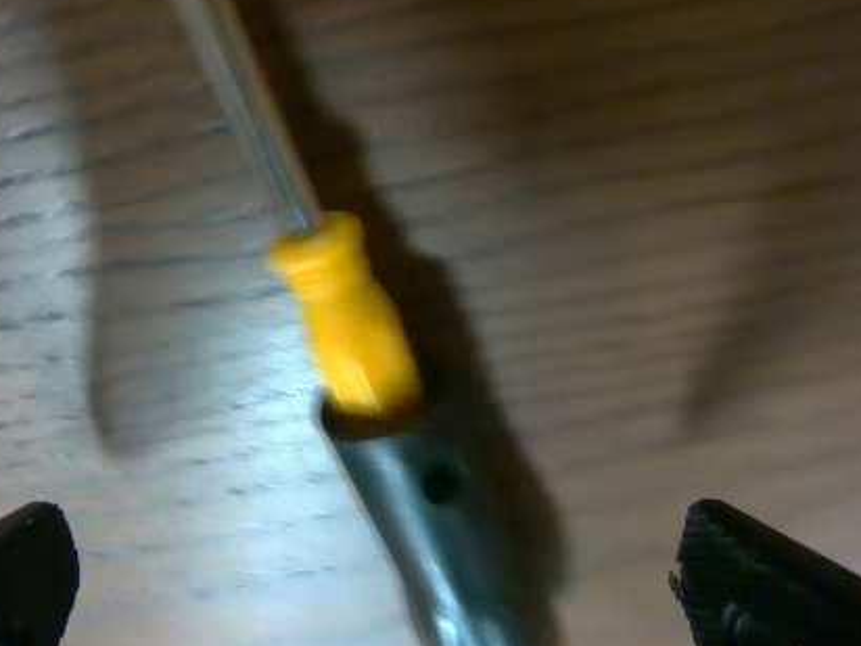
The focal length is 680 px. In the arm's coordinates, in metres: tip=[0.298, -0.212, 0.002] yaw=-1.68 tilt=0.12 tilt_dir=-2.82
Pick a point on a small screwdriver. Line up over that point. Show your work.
Small screwdriver: pixel (385, 414)
Going straight down, the gripper lands at: (361, 543)
Offset right in the picture ≈ 0.003 m
Offset up in the picture ≈ 0.022 m
Picture right, in the arm's axes = (cos(yaw), sin(yaw)) = (cos(-1.68), sin(-1.68)) = (-0.109, -0.994)
Picture up, in the arm's axes = (-sin(yaw), cos(yaw)) = (0.994, -0.109)
Move = offset right × picture right + offset up × picture up = 0.003 × (-0.109, -0.994) + 0.022 × (0.994, -0.109) = (0.022, -0.005) m
New position = tip + move = (0.298, -0.212) + (0.022, -0.005) = (0.320, -0.217) m
Distance to move = √(0.022² + (-0.005)²) = 0.023 m
Lined up before the move (within 0.02 m)? 0.023 ≥ 0.02, so no
